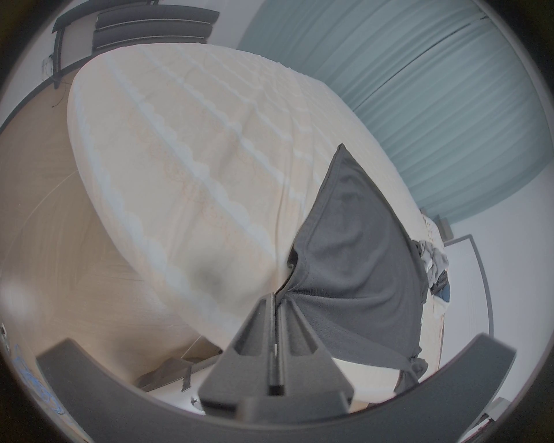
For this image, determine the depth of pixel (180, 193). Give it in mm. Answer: 112 mm.
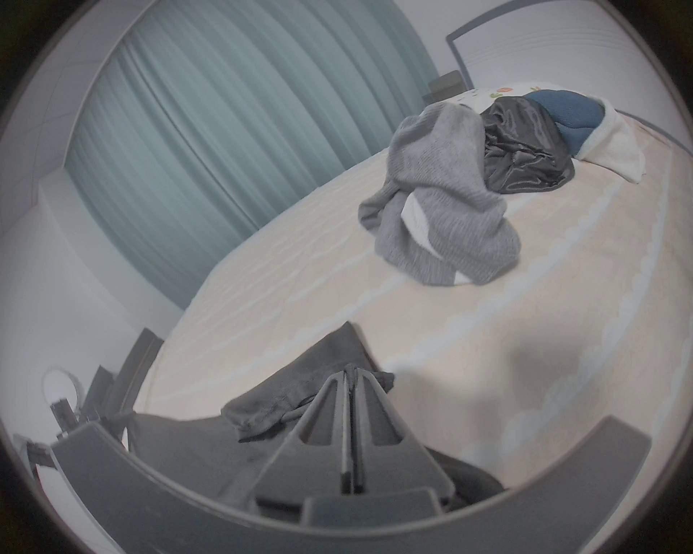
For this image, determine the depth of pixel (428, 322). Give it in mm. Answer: 137 mm.
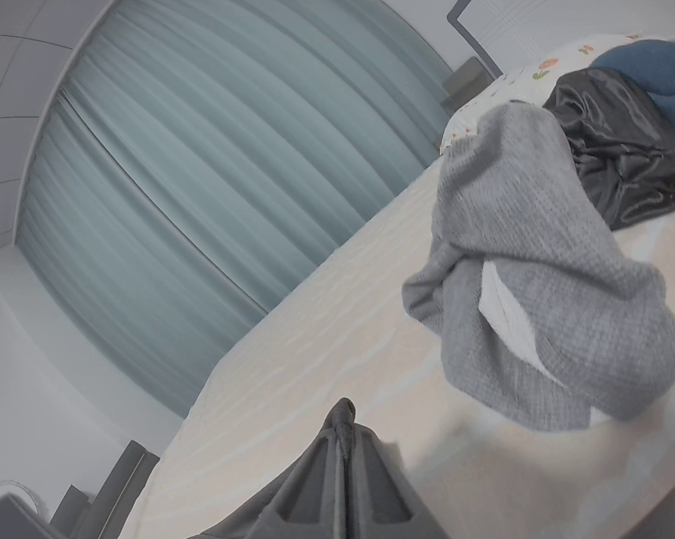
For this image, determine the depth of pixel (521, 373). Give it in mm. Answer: 105 mm.
